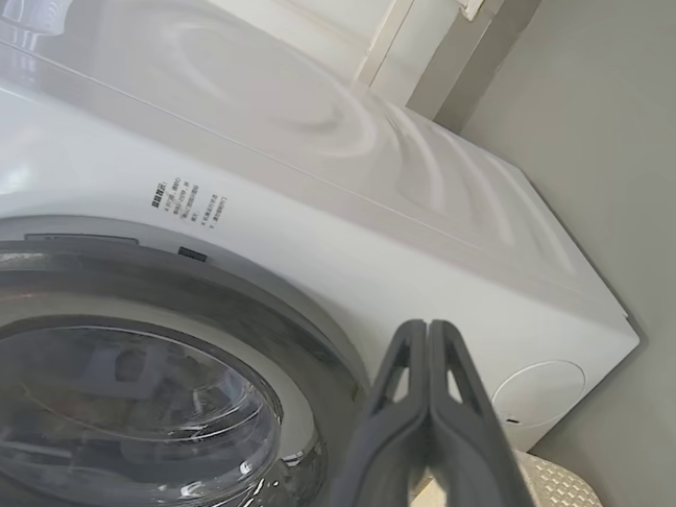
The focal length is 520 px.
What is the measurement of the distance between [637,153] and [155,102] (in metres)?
0.533

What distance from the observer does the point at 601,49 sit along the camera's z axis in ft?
2.309

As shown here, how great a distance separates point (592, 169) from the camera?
0.648 meters

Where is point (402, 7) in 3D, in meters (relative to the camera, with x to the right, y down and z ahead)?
(0.128, -0.489, 0.999)

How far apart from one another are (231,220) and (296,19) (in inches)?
31.37

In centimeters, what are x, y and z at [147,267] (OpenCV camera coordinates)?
(-12.2, 0.9, 35.0)

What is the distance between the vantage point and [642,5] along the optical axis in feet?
2.147

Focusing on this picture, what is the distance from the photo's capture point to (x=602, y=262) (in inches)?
22.32

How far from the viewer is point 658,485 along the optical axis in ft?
1.403

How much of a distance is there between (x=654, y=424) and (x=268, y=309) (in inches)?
15.06

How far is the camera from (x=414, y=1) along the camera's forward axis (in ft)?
3.387

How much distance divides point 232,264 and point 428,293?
158 mm

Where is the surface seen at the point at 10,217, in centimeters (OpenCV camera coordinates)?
(-21.2, -2.4, 36.1)

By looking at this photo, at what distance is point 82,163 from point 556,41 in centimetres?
78.2

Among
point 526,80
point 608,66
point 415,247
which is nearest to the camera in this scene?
point 415,247

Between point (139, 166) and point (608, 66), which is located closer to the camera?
point (139, 166)

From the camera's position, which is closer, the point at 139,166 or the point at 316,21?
the point at 139,166

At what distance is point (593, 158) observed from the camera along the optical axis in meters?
0.656

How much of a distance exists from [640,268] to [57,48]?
564mm

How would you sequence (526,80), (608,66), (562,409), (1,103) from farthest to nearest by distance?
1. (526,80)
2. (608,66)
3. (562,409)
4. (1,103)

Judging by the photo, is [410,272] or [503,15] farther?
[503,15]

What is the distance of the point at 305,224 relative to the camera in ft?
1.247

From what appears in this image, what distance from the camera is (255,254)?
0.388m
